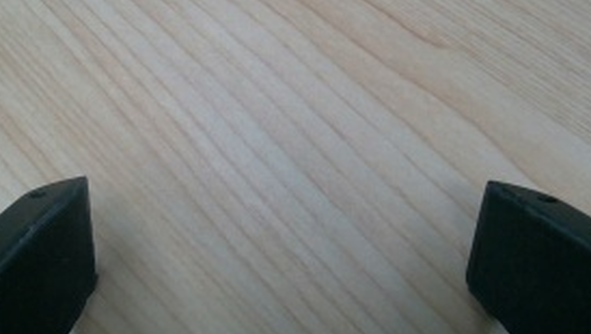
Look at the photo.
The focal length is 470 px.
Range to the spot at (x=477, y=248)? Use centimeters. 9.2 centimetres
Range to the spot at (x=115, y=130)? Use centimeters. 11.5 centimetres
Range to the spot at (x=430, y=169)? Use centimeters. 11.9 centimetres
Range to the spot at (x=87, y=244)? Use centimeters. 8.0 centimetres
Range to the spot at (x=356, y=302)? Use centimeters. 10.1 centimetres
